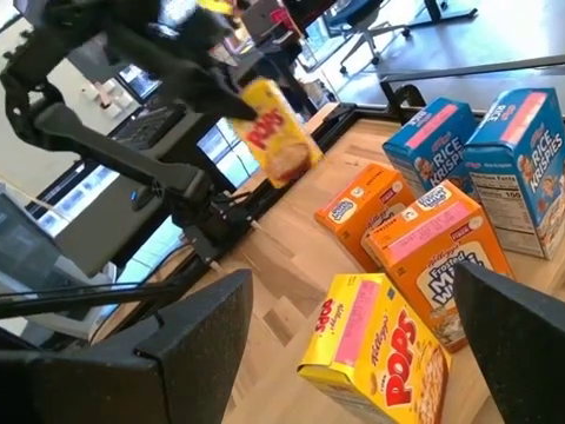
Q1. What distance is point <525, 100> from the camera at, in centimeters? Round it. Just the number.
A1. 26

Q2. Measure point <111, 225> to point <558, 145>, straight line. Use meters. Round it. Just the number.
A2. 1.12

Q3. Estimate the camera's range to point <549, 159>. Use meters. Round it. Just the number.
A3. 0.27

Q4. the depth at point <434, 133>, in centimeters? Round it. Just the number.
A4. 31

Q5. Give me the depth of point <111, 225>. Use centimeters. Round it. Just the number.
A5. 114

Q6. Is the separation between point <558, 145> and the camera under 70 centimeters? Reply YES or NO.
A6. YES

